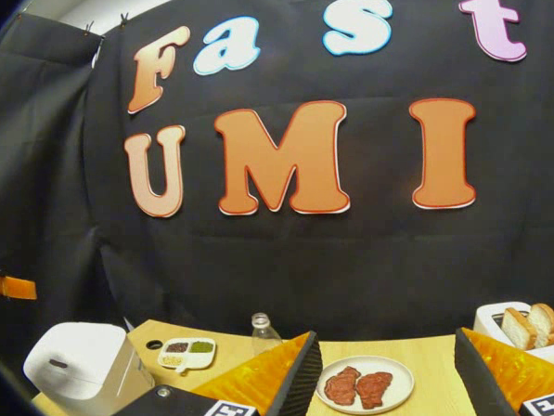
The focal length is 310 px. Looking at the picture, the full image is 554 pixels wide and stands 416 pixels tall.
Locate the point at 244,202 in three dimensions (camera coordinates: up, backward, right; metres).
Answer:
(0.015, -0.780, -0.086)

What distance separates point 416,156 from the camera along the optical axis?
24.68 inches

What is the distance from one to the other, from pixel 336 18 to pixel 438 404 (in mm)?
1030

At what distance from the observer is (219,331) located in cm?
89.0

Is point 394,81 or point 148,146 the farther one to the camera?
point 148,146

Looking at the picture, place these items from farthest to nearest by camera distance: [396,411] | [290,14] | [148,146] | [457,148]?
1. [148,146]
2. [290,14]
3. [457,148]
4. [396,411]

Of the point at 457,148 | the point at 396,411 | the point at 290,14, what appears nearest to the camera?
the point at 396,411

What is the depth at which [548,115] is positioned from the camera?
48.7 centimetres

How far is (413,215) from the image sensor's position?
64.7cm

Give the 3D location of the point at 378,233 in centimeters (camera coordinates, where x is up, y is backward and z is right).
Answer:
(-7.1, -68.0, 24.0)

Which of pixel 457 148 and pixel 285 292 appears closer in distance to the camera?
pixel 457 148

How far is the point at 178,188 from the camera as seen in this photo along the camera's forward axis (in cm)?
84.7

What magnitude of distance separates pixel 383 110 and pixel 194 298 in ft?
2.696

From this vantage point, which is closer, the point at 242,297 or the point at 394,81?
the point at 394,81

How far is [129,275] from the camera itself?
97.9cm

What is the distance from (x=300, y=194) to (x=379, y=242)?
23.4cm

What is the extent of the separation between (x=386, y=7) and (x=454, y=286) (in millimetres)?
874

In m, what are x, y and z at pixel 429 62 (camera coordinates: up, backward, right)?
(0.416, -0.584, 0.343)

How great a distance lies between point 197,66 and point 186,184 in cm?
39.1

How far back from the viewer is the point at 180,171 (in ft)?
2.745

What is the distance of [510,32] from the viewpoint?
1.602 ft

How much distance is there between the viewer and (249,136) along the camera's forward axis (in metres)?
0.753

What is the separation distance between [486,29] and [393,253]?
0.744 meters
